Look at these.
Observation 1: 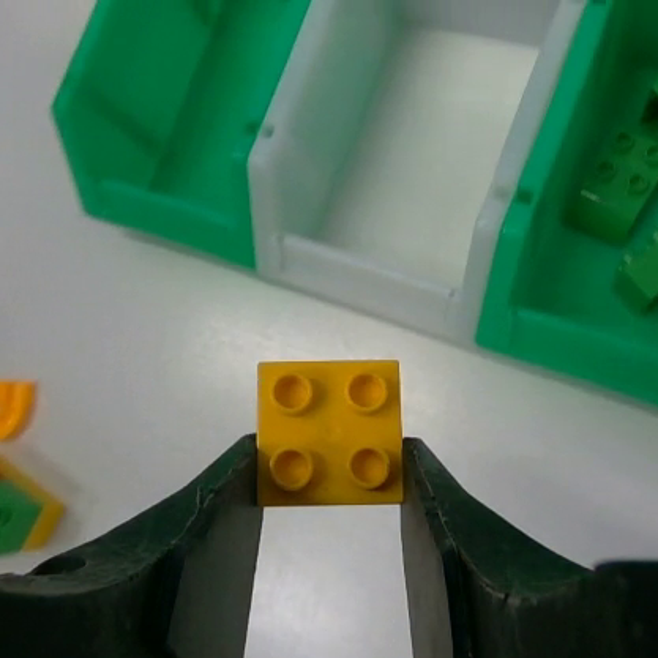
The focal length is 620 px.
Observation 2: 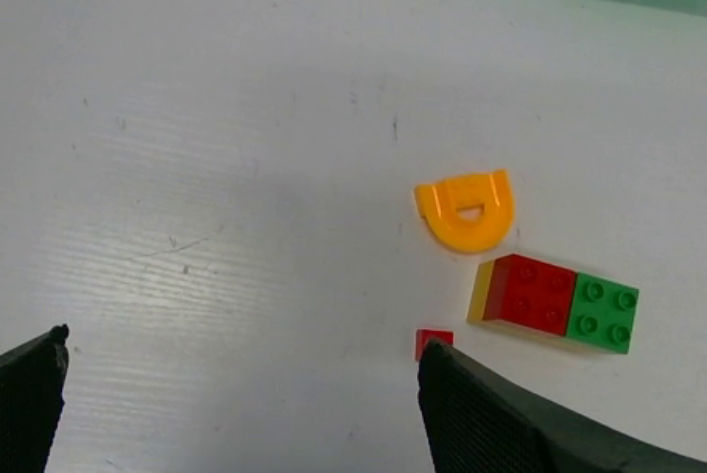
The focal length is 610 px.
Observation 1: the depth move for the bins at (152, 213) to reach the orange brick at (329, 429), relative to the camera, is closer
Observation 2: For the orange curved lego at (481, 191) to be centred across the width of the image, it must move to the left.
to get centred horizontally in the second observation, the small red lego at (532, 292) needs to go left.
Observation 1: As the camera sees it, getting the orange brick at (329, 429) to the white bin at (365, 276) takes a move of 11 mm right, 60 mm up and 172 mm forward.
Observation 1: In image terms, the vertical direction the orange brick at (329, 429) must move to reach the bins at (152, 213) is up.
